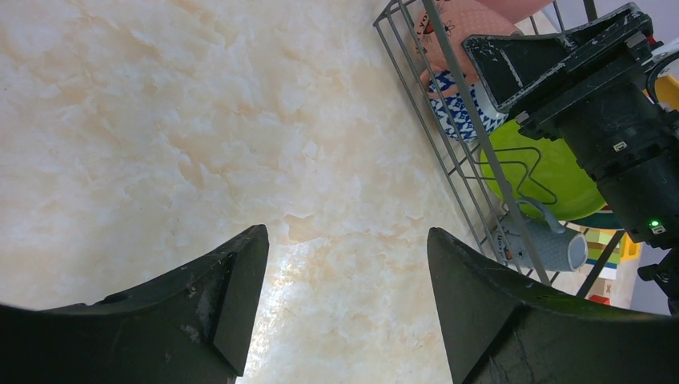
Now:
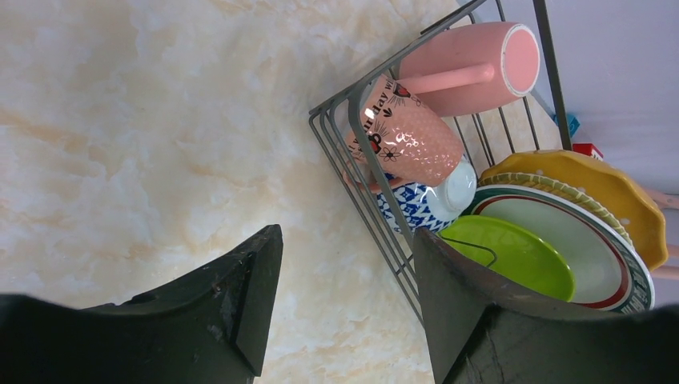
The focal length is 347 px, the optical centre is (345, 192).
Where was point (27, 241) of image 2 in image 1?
[171, 84]
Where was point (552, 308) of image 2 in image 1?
on the gripper
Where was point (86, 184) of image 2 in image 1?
[211, 49]
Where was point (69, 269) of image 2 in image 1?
[196, 112]
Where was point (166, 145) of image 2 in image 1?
[267, 30]
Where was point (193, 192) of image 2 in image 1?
[284, 71]
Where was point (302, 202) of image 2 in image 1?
[367, 98]
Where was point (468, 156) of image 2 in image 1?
hidden
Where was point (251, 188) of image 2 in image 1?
[328, 78]
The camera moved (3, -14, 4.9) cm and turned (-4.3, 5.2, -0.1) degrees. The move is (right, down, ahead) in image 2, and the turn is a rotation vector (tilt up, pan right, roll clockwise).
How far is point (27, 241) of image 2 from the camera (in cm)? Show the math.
Match in image 1: (171, 84)
Lens distortion: small
With the camera's turn undone = (171, 84) rotated by (4.3, -5.2, 0.1) degrees = (124, 48)
Parallax in y = 48 - 241 = -193 px
Pixels from centre = 48 - 192 = -144 px
Depth = (focal length * move down - pixels from centre * move ahead) / parallax = (347 * (-14) - (-144) * 4.9) / (-193) = (-4858 - (-705.6)) / (-193) = -4152.4 / (-193) = 21.5 cm
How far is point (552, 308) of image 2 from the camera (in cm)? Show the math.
Match in image 1: it moves with the camera, so can't triangulate
Estimated depth ~ 6.6 cm
